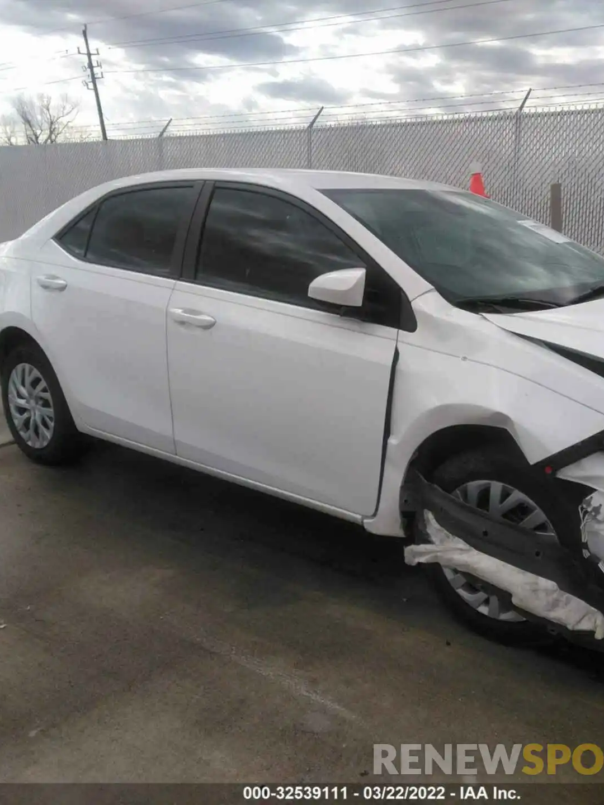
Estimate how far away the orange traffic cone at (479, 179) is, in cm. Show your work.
Endpoints: (473, 162), (483, 197)
Real span ≈ 34.0 cm
Span in the image = sqrt((483 - 473)^2 + (197 - 162)^2) = 36 px
Focal length ≈ 850 px
Depth = focal length * real span / span in the image = 850 * 34.0 / 36 = 802.8 cm
